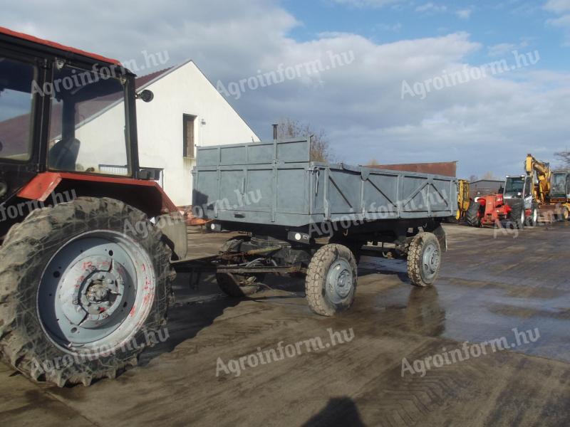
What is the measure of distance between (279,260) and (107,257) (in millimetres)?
3022

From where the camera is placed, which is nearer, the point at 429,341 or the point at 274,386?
the point at 274,386

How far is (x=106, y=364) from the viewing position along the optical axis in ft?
11.6

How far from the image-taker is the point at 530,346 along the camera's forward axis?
5004mm

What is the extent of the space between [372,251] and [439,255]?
1386 millimetres

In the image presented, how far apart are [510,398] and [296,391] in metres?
1.78

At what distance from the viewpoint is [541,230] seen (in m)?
20.5

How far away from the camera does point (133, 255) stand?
3844 millimetres

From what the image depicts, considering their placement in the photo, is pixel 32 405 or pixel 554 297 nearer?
pixel 32 405

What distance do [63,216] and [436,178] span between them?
6.83m

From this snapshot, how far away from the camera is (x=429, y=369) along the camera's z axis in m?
4.28

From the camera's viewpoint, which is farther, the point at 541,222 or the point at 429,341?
the point at 541,222

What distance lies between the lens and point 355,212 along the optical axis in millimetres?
6152

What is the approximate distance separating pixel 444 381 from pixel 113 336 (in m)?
2.93

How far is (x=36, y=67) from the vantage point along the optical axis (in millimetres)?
3596

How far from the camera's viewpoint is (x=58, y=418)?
3.13 m

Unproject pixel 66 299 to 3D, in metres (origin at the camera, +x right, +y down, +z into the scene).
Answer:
(-1.67, 0.66, 3.40)

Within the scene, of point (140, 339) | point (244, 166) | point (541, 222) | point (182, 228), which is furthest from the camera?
point (541, 222)

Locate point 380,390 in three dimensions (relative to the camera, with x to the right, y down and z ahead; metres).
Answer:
(0.81, 1.51, 3.81)

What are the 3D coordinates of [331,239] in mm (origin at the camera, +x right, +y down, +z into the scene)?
(750, 418, 7172)

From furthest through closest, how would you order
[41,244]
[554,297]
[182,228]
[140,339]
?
[554,297] > [182,228] > [140,339] > [41,244]

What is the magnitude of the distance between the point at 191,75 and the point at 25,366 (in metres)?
18.2

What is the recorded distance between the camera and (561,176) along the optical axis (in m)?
25.6
